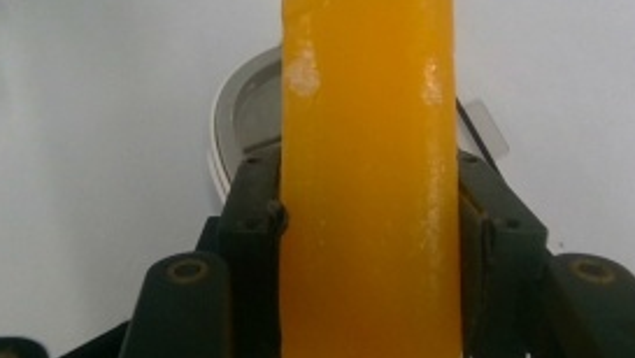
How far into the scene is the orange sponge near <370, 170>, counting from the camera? 0.082 meters
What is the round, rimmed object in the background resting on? The round, rimmed object is resting on a plain pale surface.
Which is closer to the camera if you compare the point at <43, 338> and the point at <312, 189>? the point at <312, 189>
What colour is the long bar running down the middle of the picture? The long bar is orange-yellow.
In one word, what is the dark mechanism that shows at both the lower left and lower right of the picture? Gripper
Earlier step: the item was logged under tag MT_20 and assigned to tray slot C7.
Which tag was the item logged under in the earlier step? Tag MT_20
